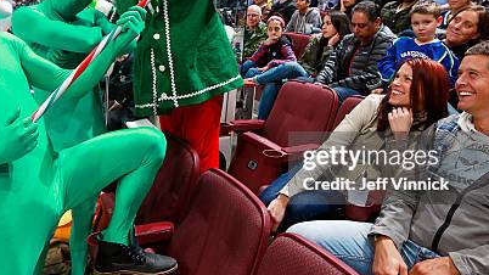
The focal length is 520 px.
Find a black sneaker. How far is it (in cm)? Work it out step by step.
Pixel: (130, 262)
Endpoints: (96, 259), (176, 265)
Size in pixels = √((176 − 96)² + (265 − 259)²) = 80 px
True size ≈ 27.8 cm
Depth = focal length × true size / size in pixels = 520 × 27.8 / 80 = 180.7 cm
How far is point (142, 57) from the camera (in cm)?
223.2
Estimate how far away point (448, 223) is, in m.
1.848
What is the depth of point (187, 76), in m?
2.212
